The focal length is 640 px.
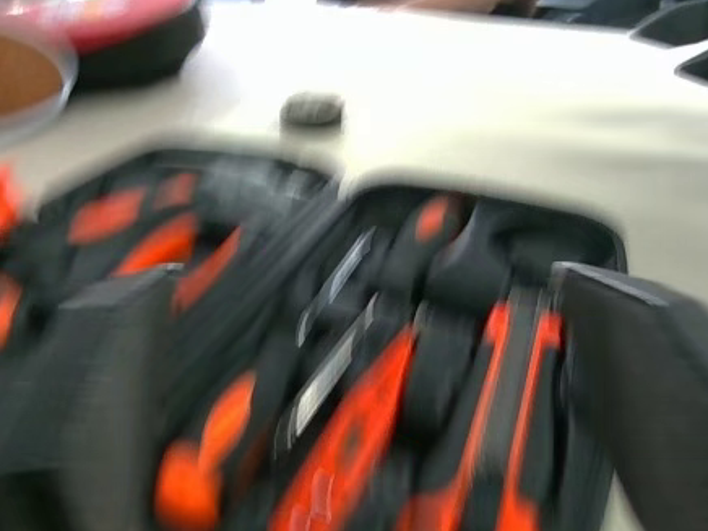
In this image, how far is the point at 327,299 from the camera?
272mm

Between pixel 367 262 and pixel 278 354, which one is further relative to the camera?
pixel 367 262

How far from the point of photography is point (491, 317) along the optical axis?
264 mm

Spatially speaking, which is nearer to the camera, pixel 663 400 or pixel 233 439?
pixel 663 400

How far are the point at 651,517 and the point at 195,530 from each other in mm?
141

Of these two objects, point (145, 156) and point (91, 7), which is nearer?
point (145, 156)

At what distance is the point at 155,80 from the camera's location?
57.1 cm

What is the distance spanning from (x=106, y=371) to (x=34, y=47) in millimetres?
496

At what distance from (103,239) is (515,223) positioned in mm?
204

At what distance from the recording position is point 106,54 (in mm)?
520

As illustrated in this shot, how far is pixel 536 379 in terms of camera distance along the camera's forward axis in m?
0.234

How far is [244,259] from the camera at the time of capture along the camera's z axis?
11.22 inches

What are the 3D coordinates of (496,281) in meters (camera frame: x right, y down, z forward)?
(0.062, 0.007, 0.285)

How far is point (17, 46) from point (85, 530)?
504mm

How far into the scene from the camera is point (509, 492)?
0.191 metres

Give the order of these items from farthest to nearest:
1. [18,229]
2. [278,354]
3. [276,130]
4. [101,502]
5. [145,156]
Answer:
[276,130] → [145,156] → [18,229] → [278,354] → [101,502]

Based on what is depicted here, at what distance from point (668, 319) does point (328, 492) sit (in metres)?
0.132

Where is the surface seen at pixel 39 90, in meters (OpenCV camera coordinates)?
(-0.244, -0.136, 0.481)

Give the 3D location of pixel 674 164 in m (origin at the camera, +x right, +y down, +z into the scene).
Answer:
(0.214, -0.068, 0.438)

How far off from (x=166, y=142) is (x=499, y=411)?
0.270 m

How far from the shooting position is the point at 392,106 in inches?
21.25

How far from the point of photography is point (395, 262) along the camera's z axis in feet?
0.949

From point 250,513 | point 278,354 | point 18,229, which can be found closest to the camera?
point 250,513
